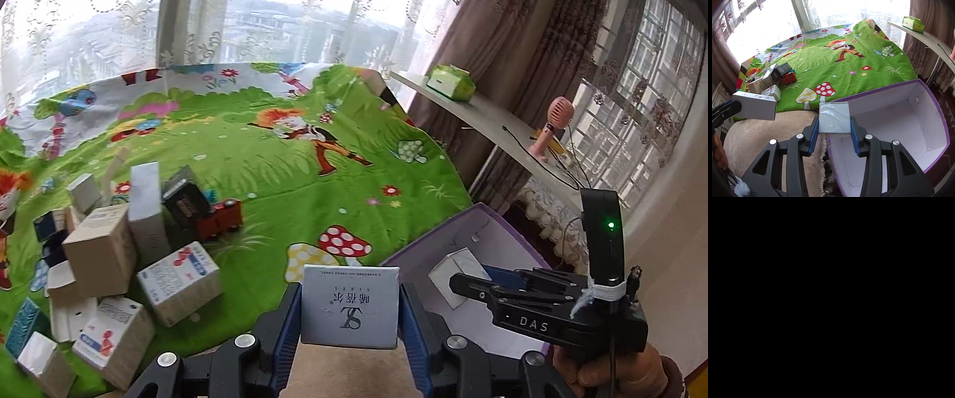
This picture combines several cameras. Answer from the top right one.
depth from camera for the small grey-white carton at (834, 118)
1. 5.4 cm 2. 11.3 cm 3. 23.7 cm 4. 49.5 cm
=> 2
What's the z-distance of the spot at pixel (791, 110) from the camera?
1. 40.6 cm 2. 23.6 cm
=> 2
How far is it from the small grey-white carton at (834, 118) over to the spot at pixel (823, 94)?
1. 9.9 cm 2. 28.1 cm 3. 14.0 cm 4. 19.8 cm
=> 3
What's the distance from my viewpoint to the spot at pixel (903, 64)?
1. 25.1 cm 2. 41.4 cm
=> 1
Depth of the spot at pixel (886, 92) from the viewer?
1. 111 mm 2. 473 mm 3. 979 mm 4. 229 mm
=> 4
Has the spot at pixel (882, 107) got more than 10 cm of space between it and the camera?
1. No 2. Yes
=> 2
